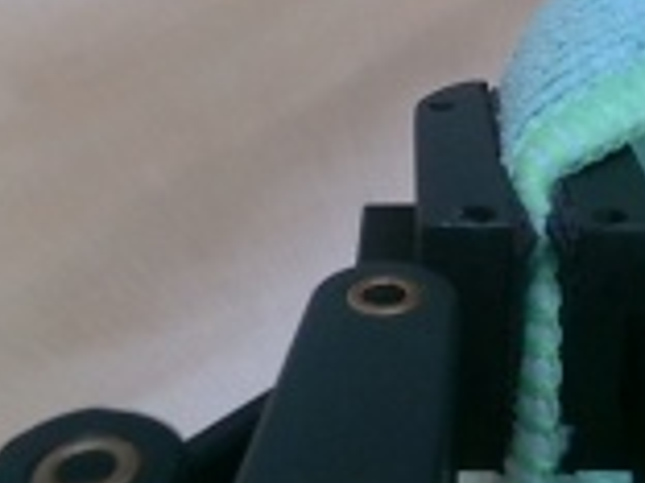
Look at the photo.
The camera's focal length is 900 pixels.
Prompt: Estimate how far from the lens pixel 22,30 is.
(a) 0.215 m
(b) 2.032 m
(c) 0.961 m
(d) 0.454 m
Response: a

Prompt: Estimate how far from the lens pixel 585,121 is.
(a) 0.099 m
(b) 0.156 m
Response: a

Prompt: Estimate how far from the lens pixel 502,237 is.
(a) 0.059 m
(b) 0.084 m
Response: b

